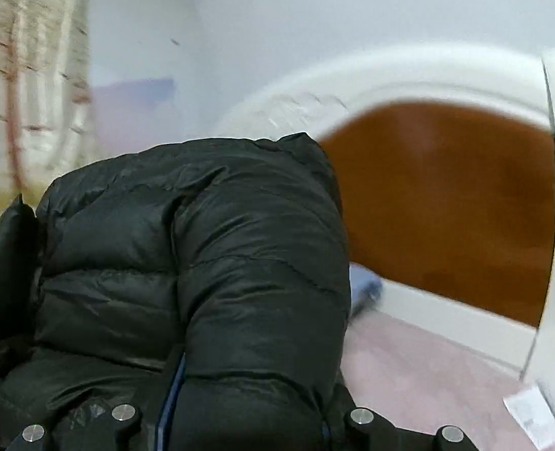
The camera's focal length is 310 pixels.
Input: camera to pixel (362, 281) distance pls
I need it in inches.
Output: About 21.8 in.
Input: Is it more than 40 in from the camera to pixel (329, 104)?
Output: No.
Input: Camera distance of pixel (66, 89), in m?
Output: About 1.032 m.
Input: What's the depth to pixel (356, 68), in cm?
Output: About 58.5 cm.
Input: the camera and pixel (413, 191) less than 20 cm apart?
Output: No.
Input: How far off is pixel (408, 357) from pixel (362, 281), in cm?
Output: About 16.8 cm.
